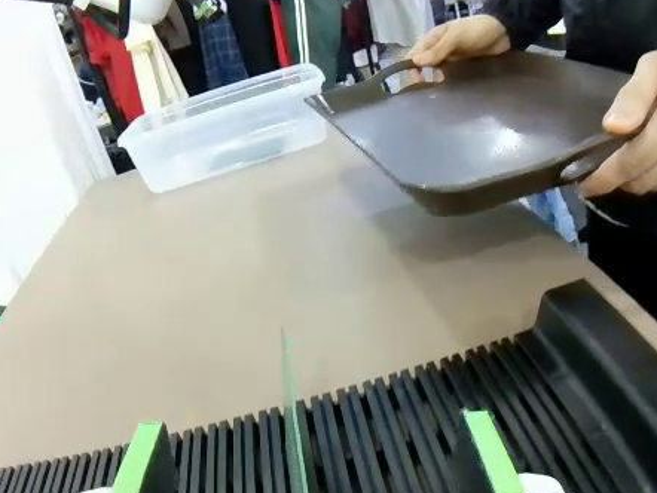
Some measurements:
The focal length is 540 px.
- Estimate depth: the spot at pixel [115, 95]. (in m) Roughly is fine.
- 2.03 m.
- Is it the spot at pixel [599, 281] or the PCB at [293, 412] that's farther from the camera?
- The spot at pixel [599, 281].
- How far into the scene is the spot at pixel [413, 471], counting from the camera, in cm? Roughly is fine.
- 24 cm.
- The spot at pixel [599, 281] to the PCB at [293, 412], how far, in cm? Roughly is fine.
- 24 cm.
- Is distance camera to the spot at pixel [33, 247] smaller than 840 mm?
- No.
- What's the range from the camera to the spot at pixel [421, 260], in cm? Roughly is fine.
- 45 cm.
